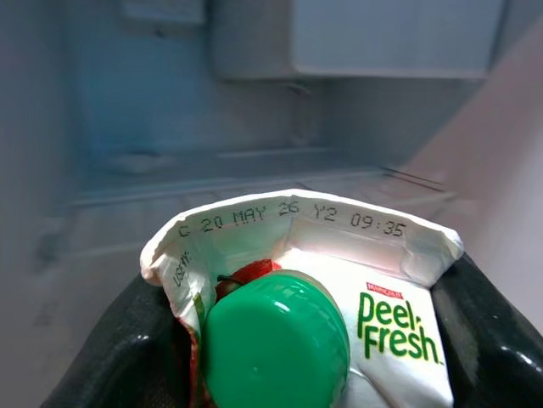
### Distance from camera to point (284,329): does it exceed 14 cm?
no

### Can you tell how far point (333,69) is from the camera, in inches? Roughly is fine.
9 in

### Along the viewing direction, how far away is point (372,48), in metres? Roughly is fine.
0.23 m

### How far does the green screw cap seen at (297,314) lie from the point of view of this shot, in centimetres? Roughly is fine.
6 cm

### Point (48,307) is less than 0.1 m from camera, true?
no

